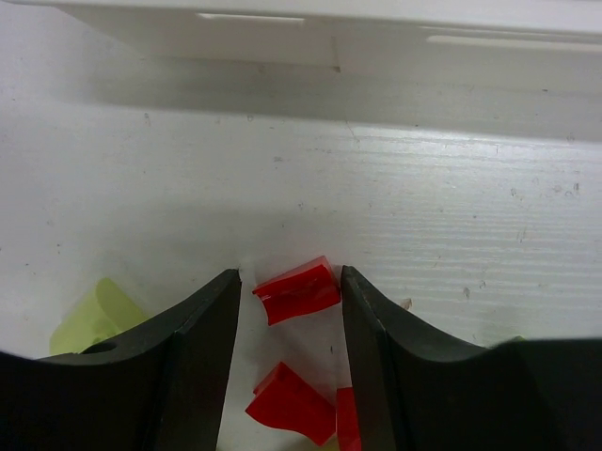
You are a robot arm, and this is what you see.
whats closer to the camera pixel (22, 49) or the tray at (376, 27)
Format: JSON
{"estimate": "tray at (376, 27)"}

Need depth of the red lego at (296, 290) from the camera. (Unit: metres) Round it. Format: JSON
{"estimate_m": 0.15}

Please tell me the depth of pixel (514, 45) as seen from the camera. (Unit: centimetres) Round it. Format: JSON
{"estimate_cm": 9}

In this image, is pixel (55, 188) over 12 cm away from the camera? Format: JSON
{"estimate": true}

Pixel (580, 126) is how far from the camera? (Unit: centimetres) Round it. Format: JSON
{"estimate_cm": 14}

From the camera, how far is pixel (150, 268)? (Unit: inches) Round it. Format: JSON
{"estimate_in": 6}

